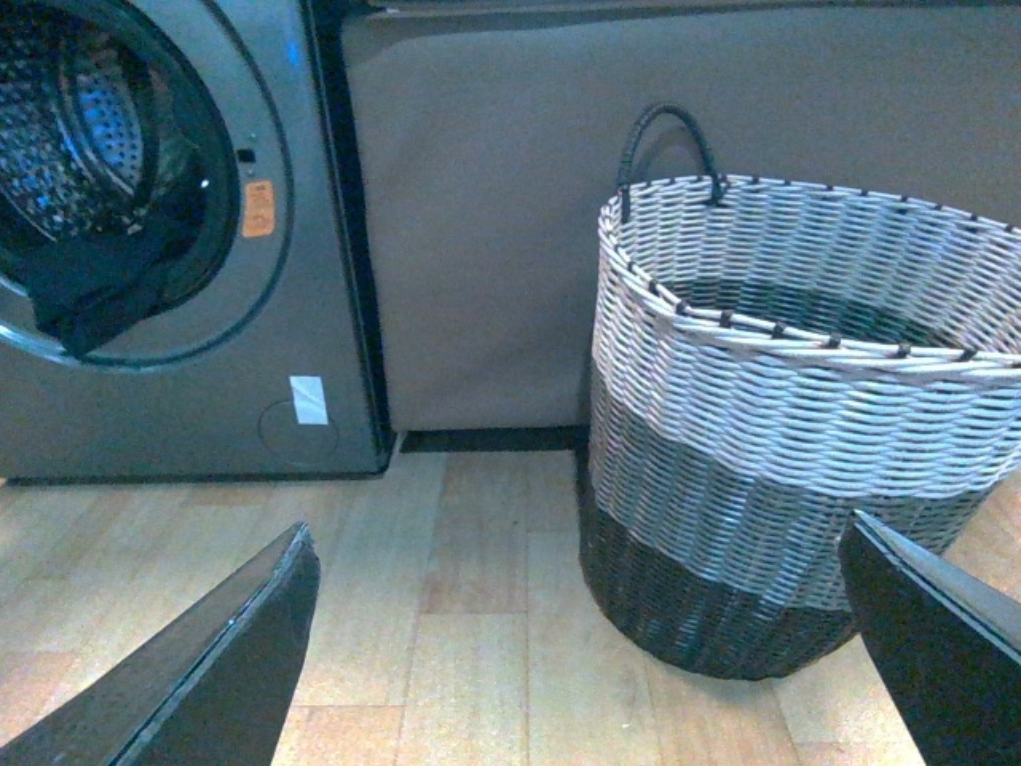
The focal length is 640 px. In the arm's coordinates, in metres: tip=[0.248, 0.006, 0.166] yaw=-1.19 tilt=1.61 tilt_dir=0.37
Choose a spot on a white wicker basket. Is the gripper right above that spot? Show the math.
White wicker basket: at (753, 363)
Going straight down, the gripper lands: below the image
Gap right in the image ≈ 0.161 m
Gap up in the image ≈ 0.331 m
Image right, in the arm's axes = (cos(yaw), sin(yaw)) = (cos(-1.19), sin(-1.19)) = (0.372, -0.928)
Image up, in the arm's axes = (-sin(yaw), cos(yaw)) = (0.928, 0.372)
Move = gap right × image right + gap up × image up = 0.161 × (0.372, -0.928) + 0.331 × (0.928, 0.372) = (0.367, -0.026) m
New position = tip + move = (0.248, 0.006) + (0.367, -0.026) = (0.615, -0.020) m
Distance to move = √(0.367² + (-0.026)²) = 0.368 m
Lined up (within 0.02 m)? 0.368 ≥ 0.02, so no
